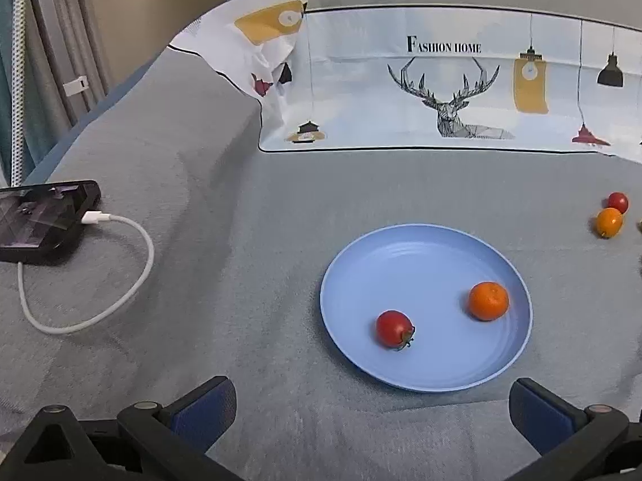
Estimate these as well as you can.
In a left-right flipped copy of this picture, which side would the red cherry tomato at (395, 329) be on relative to the phone, left or right? Left
If you widened the canvas to add room next to the printed pillowcase on the side away from the red cherry tomato at (395, 329), which edge would you extend, right or left? Right
Moving the printed pillowcase away from the photo's centre by pulling: which side is the puller on, left or right? Right
If the arms must not cross, with one working from the image's left and the other from its right, which object goes to the right arm, the small orange at (488, 301) or the phone? The small orange
If you pull the small orange at (488, 301) toward the centre of the photo, on which side of it are you, right or left? Left
